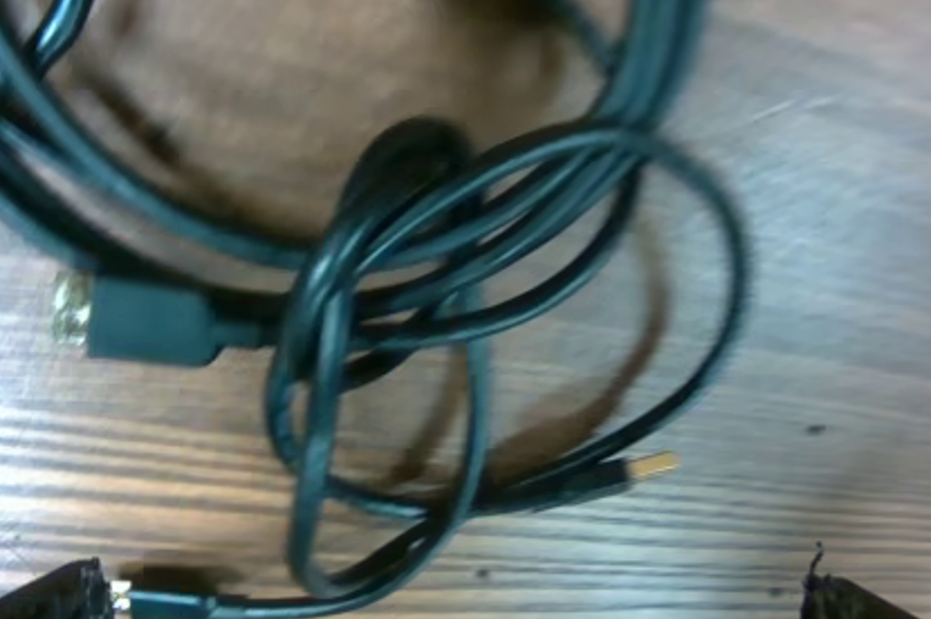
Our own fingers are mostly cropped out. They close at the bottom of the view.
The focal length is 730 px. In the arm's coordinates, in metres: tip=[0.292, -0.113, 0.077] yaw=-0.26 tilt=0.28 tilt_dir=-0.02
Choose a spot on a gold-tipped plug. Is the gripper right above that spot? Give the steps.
Gold-tipped plug: pixel (653, 465)
Spot straight below the gripper: (368, 363)
Offset right in the image ≈ 0.084 m
Offset up in the image ≈ -0.045 m
Image right, in the arm's axes = (cos(yaw), sin(yaw)) = (cos(-0.26), sin(-0.26)) = (0.966, -0.257)
Image up, in the arm's axes = (-sin(yaw), cos(yaw)) = (0.257, 0.966)
Move = offset right × image right + offset up × image up = 0.084 × (0.966, -0.257) + (-0.045) × (0.257, 0.966) = (0.070, -0.065) m
New position = tip + move = (0.292, -0.113) + (0.070, -0.065) = (0.362, -0.178) m
Distance to move = √(0.070² + (-0.065)²) = 0.096 m
Lined up (within 0.02 m)? 0.096 ≥ 0.02, so no
